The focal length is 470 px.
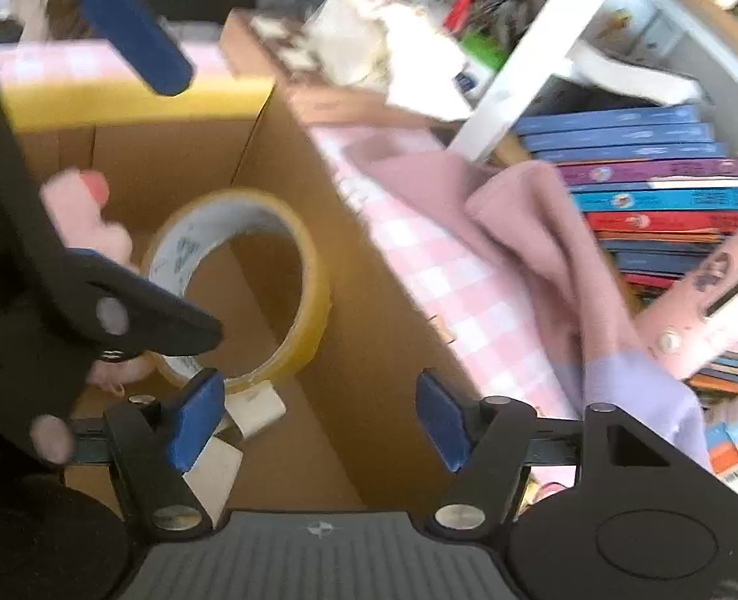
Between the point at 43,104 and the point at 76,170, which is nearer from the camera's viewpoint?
the point at 43,104

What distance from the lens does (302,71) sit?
15.71 inches

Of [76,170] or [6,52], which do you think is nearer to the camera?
[76,170]

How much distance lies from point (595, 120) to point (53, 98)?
0.521m

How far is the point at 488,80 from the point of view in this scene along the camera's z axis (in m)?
0.545

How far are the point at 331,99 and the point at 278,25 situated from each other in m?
0.118

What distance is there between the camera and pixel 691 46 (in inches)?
19.70

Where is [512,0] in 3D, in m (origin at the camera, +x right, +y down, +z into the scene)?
(0.232, -0.446, 0.607)

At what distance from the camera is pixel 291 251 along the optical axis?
24.9 centimetres

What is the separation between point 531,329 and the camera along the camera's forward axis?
1.384 feet

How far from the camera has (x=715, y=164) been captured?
0.387 meters

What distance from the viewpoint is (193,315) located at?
0.103 m

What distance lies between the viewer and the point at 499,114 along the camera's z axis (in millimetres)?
476

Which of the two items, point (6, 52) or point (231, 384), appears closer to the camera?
point (231, 384)

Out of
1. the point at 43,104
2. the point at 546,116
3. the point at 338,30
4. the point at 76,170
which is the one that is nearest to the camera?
the point at 43,104

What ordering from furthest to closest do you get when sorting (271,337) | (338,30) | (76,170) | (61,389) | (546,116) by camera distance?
(546,116), (338,30), (271,337), (76,170), (61,389)

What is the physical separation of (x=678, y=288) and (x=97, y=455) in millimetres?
474

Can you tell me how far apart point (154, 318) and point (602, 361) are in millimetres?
348

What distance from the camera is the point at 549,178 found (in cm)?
42.2

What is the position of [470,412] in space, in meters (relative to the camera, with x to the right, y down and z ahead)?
(0.023, 0.026, 0.106)

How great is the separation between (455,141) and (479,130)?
34 mm

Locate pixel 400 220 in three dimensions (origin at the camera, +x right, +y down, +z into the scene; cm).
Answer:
(2.8, -6.9, 41.7)

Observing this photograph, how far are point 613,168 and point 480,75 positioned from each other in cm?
20.3
